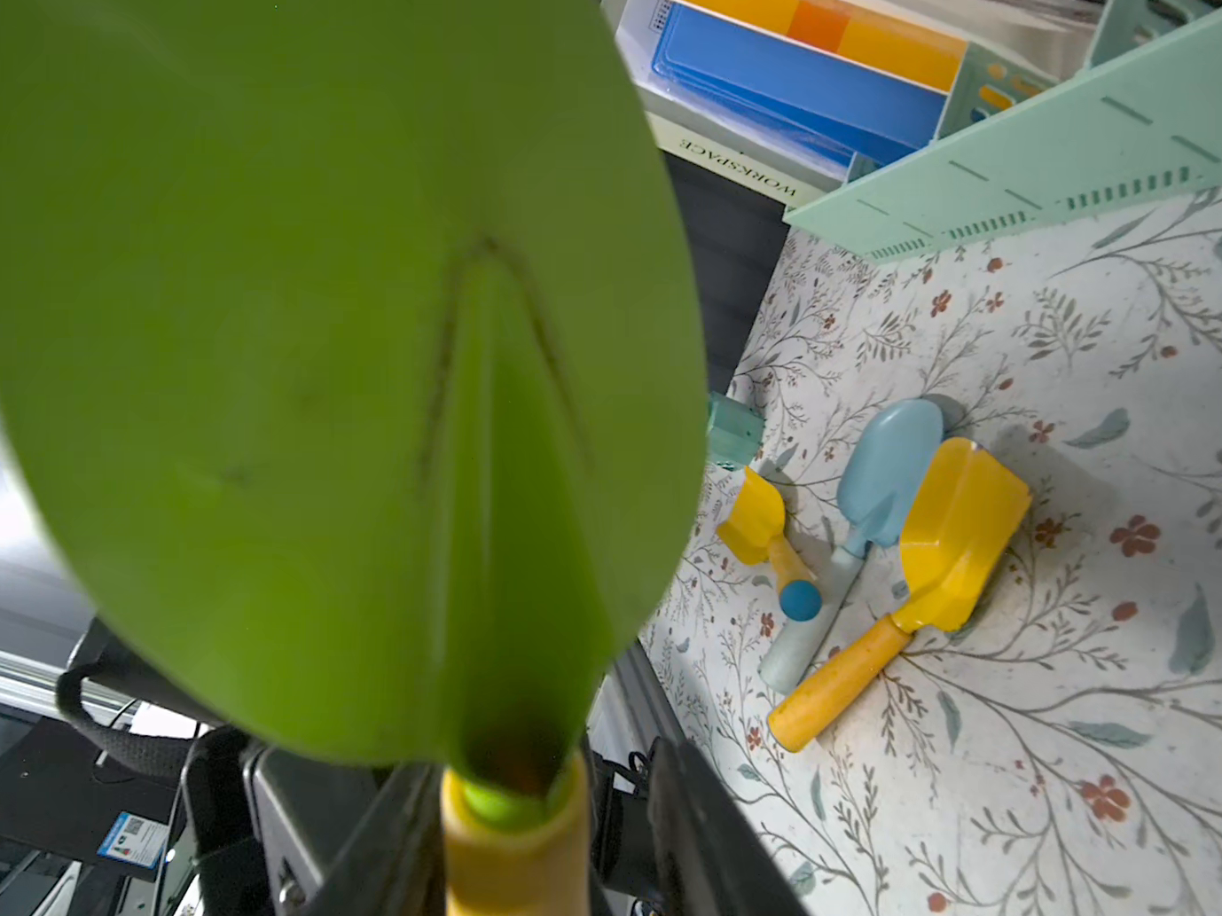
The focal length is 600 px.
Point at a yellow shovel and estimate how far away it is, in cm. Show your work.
Location: (971, 501)
Edge pixels: (837, 715), (998, 462)
Size in pixels = √((998 - 837)² + (715 - 462)²) = 300 px
Physical size ≈ 16.0 cm
Depth = focal length × physical size / size in pixels = 600 × 16.0 / 300 = 32.0 cm
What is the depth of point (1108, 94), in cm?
23.6
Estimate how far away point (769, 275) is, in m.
0.702
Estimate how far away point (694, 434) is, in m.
0.087
